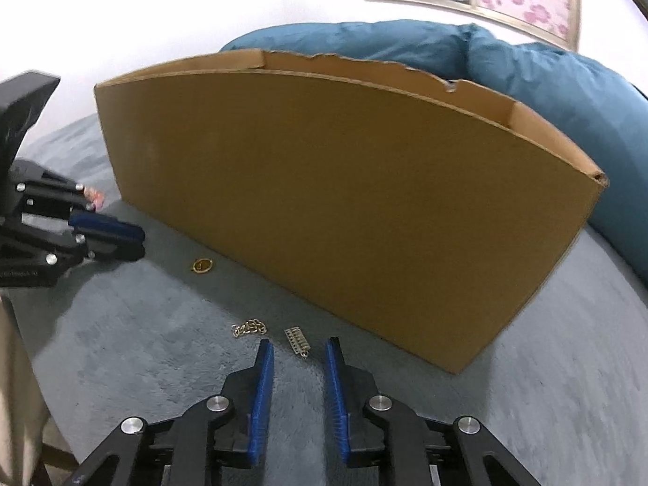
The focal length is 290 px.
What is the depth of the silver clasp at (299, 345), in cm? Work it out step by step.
Actual size ≈ 1.7 cm
Edge pixels: (290, 327), (306, 358)
Apparent size = √((306 - 290)² + (358 - 327)²) = 35 px
Depth = focal length · actual size / apparent size = 290 · 1.7 / 35 = 14.1 cm
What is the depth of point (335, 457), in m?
0.10
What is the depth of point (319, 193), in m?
0.10
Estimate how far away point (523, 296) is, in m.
0.08
